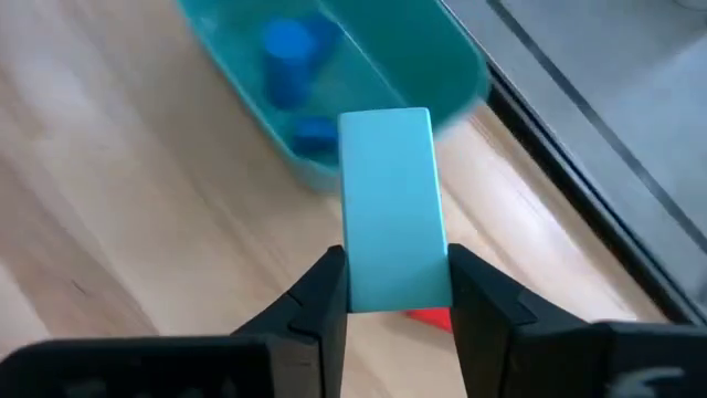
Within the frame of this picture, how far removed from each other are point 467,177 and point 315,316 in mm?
266

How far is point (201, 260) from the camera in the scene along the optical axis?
9.26 inches

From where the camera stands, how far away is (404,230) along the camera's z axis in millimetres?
99

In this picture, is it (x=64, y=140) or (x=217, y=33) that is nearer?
(x=64, y=140)

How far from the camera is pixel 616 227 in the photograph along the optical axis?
318 mm

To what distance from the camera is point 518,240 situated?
11.91 inches

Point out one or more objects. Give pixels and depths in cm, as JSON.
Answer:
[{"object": "light teal bar", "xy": [389, 207], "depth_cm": 10.1}, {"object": "red block", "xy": [434, 318], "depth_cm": 24.9}]

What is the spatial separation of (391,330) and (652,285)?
0.246 m

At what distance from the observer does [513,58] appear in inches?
63.67

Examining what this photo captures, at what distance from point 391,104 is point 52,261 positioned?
0.851 feet

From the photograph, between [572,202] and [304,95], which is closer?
[304,95]

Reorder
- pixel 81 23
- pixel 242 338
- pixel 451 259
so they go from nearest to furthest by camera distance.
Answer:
1. pixel 242 338
2. pixel 451 259
3. pixel 81 23

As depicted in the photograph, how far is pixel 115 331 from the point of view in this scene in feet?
0.693

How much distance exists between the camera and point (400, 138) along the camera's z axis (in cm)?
10.6

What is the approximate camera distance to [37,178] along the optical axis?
224mm

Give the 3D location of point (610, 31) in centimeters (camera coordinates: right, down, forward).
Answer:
(131.3, -88.5, 186.4)

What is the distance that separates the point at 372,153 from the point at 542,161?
28.0 centimetres

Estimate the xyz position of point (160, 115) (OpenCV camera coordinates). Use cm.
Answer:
(-14.4, -6.1, 25.7)
